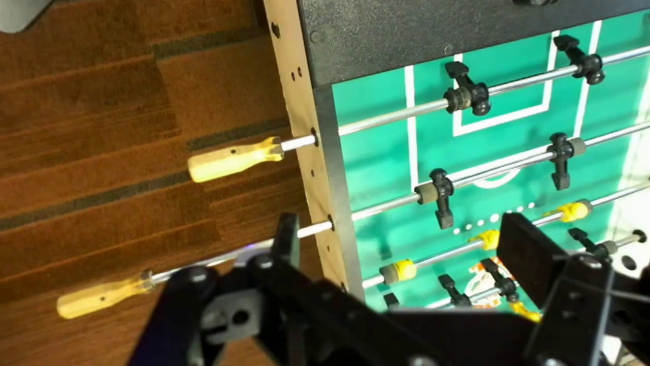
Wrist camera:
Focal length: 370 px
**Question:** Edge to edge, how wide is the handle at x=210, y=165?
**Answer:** I'd put it at 3.7 centimeters.

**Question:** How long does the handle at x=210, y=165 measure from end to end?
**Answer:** around 13.2 centimeters

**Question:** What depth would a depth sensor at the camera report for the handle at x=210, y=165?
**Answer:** The depth is 52.2 centimeters.

